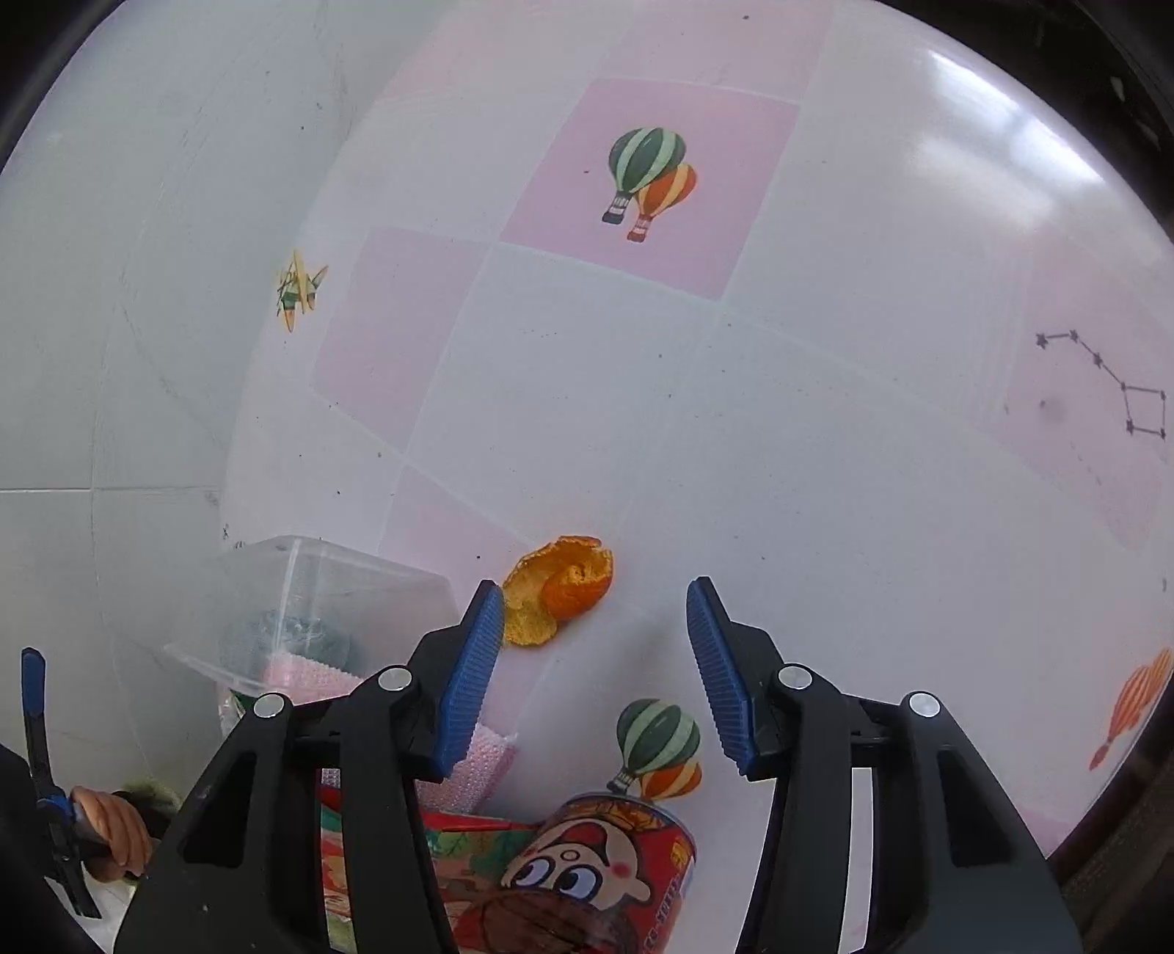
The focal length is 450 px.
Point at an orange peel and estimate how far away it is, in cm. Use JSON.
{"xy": [564, 577], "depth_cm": 12.9}
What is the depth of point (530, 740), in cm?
13.8
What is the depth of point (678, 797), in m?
0.118
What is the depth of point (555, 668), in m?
0.134
